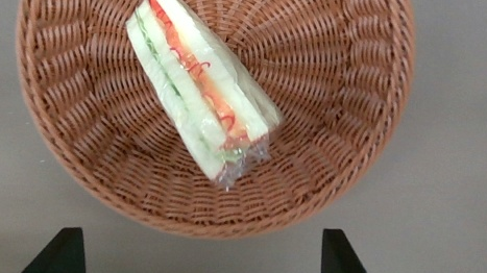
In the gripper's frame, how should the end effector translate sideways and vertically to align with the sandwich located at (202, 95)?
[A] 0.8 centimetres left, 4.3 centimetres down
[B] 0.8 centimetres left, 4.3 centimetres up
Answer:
[B] 0.8 centimetres left, 4.3 centimetres up
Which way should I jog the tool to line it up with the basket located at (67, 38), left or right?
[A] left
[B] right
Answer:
[A] left
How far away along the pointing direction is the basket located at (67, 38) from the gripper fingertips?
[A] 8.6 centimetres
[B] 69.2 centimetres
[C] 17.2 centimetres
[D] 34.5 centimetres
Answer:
[C] 17.2 centimetres
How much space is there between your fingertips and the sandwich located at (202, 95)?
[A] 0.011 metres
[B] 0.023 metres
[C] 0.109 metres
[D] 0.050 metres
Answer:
[C] 0.109 metres
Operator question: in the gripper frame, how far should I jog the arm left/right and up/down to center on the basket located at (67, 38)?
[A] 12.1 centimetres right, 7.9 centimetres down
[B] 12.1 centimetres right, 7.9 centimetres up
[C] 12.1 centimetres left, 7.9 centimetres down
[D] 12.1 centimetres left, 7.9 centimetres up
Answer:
[D] 12.1 centimetres left, 7.9 centimetres up
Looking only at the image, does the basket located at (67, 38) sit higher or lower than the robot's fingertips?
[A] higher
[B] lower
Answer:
[A] higher
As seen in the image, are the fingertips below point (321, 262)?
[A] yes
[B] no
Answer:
[B] no
